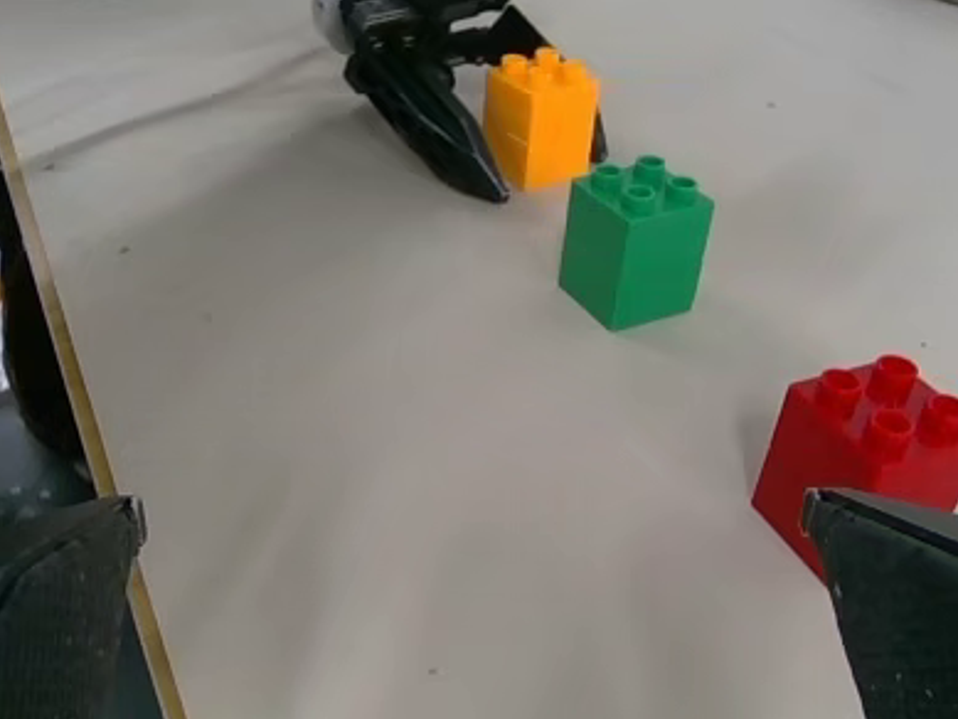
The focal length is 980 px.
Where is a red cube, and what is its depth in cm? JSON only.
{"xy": [873, 429], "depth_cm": 20.0}
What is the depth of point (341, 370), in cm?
27.9
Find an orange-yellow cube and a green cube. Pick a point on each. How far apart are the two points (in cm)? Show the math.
Orange-yellow cube: pixel (543, 102), depth ≈ 34.3 cm
Green cube: pixel (636, 237), depth ≈ 27.8 cm
Difference in the image plane ≈ 6.4 cm
Depth difference = 34.3 - 27.8 = 6.5 cm
Total distance = √(difference in the image plane² + depth difference²) = √(6.4² + 6.5²) = 9.1 cm
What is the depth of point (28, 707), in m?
0.074
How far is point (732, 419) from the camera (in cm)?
26.3
